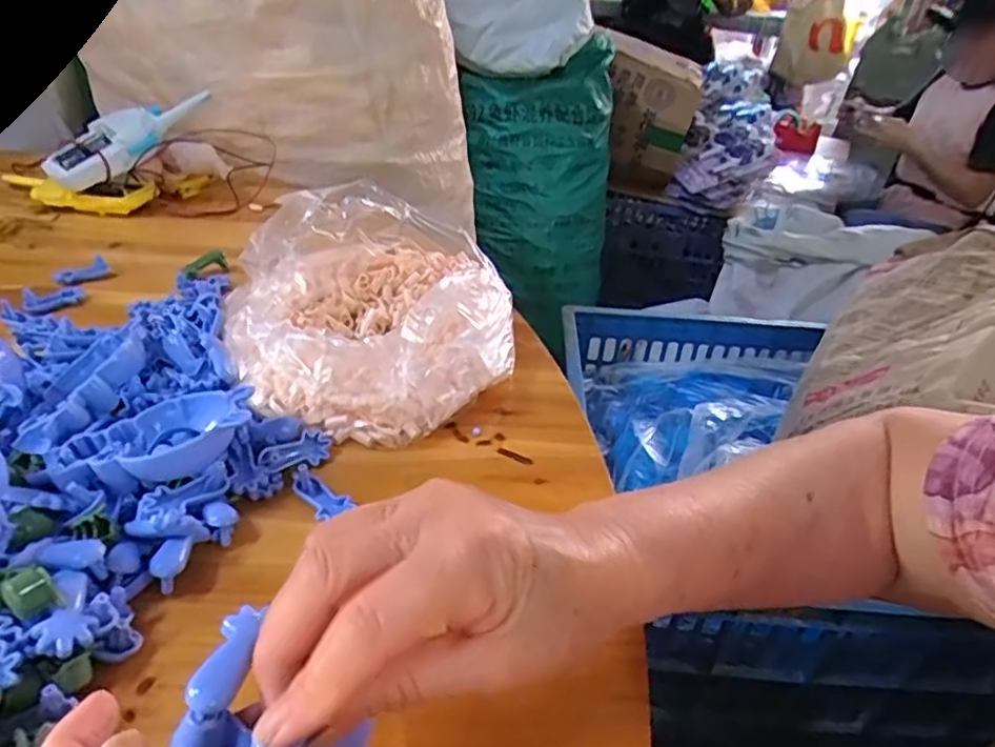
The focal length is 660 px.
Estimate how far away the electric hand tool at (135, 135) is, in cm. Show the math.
Edge pixels: (76, 191), (204, 91)
Real span across the line of sight ≈ 15.9 cm
Apparent span = √((204 - 76)² + (191 - 91)²) = 162 px
Distance from the camera = focal length × real span / apparent span = 660 × 15.9 / 162 = 64.8 cm
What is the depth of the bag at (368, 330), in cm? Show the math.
Edge pixels: (223, 313), (512, 313)
Real span across the line of sight ≈ 19.6 cm
Apparent span = 512 - 223 = 289 px
Distance from the camera = focal length × real span / apparent span = 660 × 19.6 / 289 = 44.8 cm
